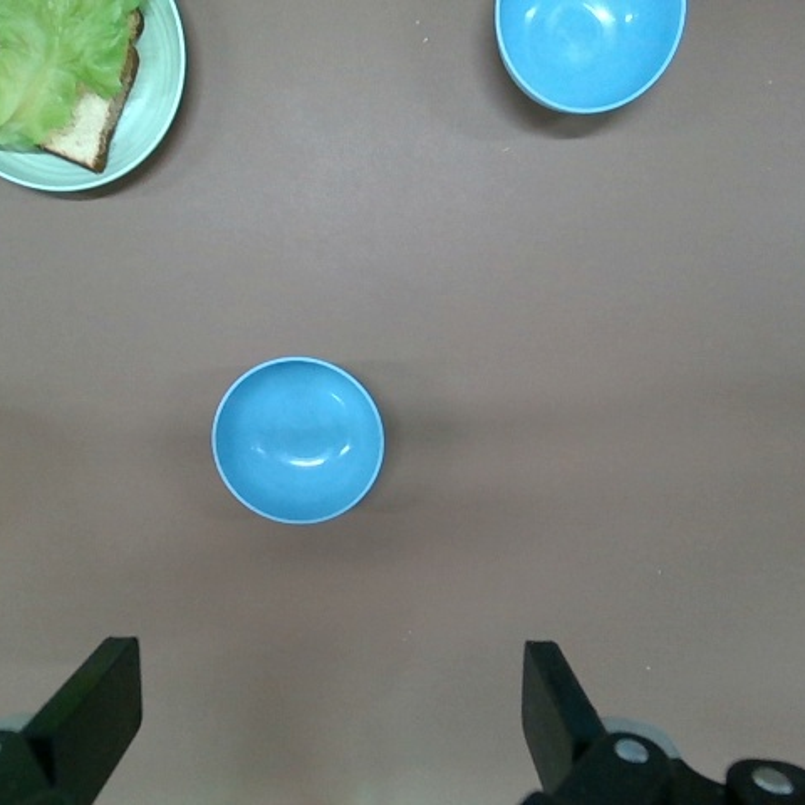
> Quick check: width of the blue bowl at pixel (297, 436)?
136 mm or so.
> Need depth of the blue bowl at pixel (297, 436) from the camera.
Roughly 550 mm from the viewpoint.
